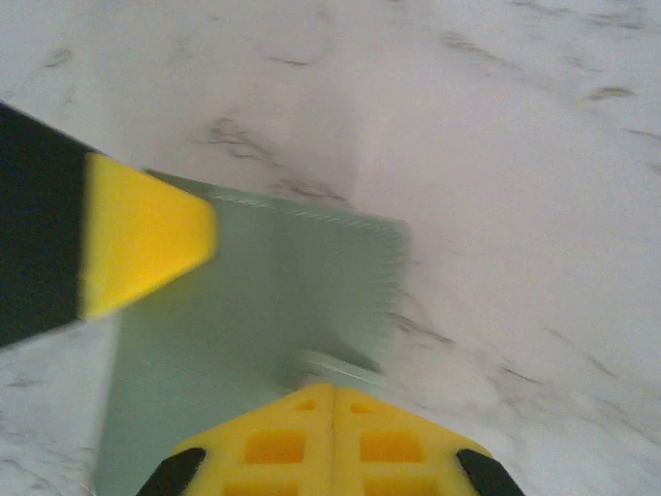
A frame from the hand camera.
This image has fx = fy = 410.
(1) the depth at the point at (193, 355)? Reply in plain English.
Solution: In camera coordinates, the point at (193, 355) has a depth of 5.1 inches.
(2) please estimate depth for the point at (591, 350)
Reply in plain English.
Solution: In camera coordinates, the point at (591, 350) has a depth of 5.5 inches.
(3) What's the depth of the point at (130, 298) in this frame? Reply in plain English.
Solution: From the viewpoint of this photo, the point at (130, 298) is 3.6 inches away.
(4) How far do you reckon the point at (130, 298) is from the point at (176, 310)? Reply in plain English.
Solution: The distance of the point at (130, 298) from the point at (176, 310) is about 1.5 inches.
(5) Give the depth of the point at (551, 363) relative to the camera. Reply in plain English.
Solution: Relative to the camera, the point at (551, 363) sits at a depth of 5.5 inches.
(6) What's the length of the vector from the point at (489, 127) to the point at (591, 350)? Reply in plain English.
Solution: The distance of the point at (489, 127) from the point at (591, 350) is about 3.4 inches.
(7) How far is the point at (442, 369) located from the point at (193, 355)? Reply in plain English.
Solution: A straight line from the point at (442, 369) to the point at (193, 355) would be 3.4 inches long.
